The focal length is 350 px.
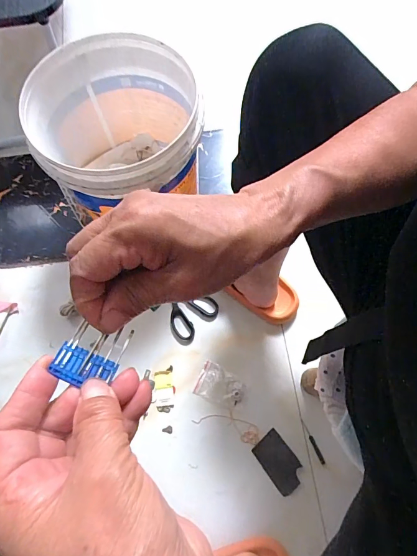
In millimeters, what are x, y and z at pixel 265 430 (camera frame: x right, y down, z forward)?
(97, 259, 597)

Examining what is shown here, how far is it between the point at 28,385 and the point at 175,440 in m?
0.48

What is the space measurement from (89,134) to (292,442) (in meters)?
0.69

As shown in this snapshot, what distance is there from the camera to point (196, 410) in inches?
24.05

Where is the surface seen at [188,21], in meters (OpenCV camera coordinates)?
(-0.027, -0.340, 0.466)

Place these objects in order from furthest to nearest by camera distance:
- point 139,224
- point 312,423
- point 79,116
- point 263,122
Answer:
point 79,116 > point 312,423 > point 263,122 > point 139,224

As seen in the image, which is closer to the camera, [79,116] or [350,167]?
[350,167]

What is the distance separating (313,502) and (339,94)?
571 millimetres

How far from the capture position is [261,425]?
60.0cm

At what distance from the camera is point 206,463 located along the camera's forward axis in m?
0.58

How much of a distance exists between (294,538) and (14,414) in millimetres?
541

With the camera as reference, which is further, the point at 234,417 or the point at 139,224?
the point at 234,417

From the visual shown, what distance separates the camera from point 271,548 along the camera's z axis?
52.4cm

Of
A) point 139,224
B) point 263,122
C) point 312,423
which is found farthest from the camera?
point 312,423

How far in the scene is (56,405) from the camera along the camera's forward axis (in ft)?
0.58

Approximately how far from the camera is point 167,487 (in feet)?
1.86

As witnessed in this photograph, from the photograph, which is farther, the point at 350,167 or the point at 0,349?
the point at 0,349

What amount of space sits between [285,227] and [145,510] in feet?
0.49

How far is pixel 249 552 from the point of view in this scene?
1.705ft

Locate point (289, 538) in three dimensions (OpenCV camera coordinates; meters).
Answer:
(0.122, 0.392, 0.530)

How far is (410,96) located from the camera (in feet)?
0.87

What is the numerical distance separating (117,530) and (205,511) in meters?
0.51

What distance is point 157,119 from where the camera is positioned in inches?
27.93
